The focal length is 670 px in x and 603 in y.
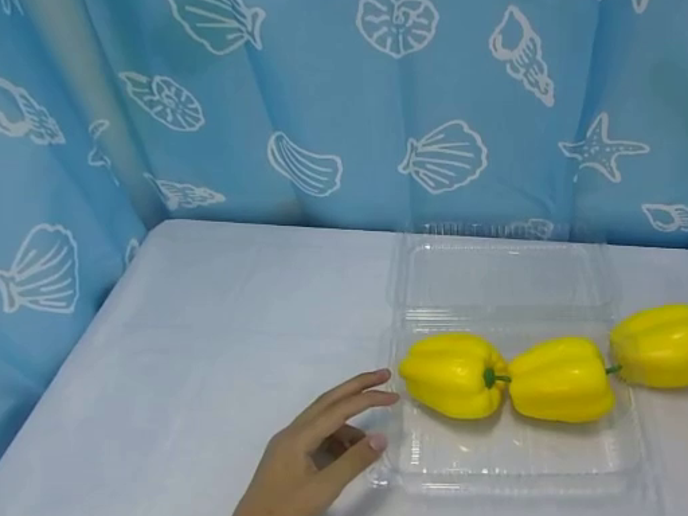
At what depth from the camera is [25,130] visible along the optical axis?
608mm

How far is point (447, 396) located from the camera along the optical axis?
21.57 inches

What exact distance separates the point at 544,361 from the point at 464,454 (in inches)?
4.44

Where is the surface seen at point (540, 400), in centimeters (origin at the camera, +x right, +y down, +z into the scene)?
(16.3, 13.2, 53.9)

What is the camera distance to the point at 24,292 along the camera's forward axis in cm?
65.4

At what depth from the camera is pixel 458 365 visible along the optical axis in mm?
545

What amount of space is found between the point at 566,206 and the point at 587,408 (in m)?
0.265

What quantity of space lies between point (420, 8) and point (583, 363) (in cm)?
37.1

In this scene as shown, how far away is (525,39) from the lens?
0.580 meters

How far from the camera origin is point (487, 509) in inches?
20.60

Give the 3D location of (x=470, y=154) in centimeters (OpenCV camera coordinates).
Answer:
(13.5, -12.3, 70.3)

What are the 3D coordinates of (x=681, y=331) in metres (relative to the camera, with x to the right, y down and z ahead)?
(0.296, 0.072, 0.549)

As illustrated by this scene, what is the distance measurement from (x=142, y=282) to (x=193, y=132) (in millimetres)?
188

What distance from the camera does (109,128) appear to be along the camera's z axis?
2.576ft

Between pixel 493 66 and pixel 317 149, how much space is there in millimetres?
212

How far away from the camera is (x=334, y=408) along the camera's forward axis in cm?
52.2

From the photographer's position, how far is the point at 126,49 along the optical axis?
2.318 ft

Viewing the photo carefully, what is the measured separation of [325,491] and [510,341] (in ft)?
0.774
